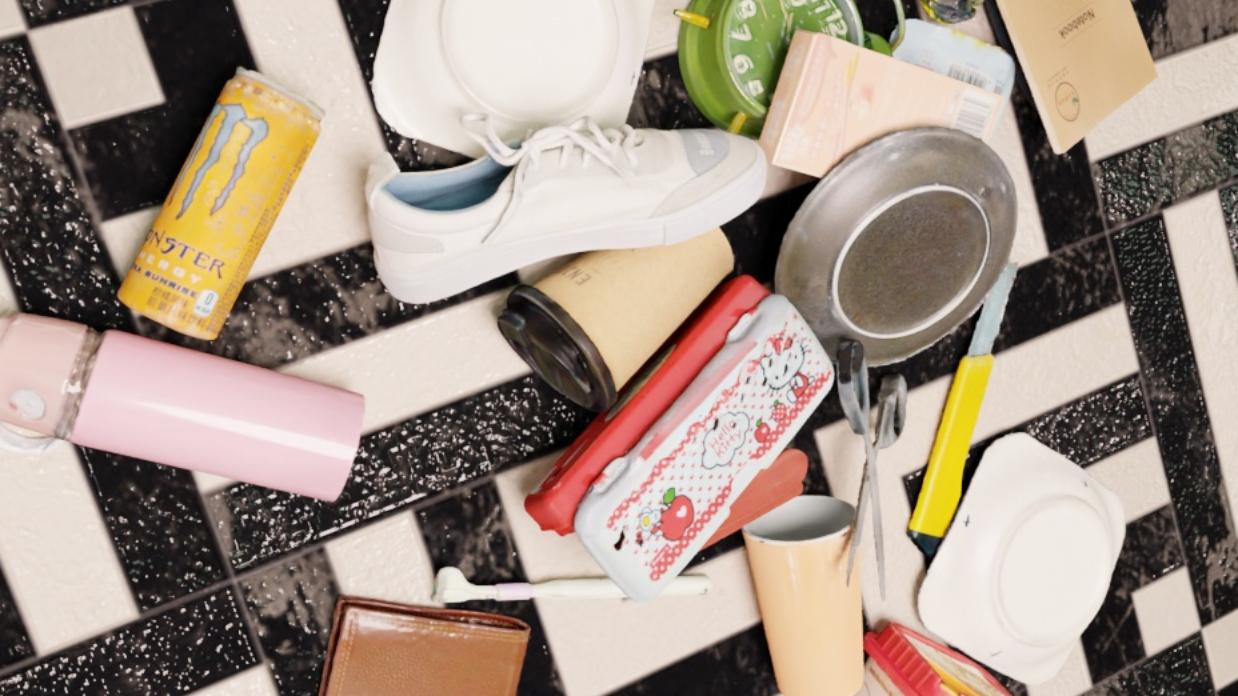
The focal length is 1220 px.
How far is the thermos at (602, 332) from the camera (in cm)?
75.5
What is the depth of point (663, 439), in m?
0.702
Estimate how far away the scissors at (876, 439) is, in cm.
80.8
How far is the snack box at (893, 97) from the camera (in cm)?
78.1
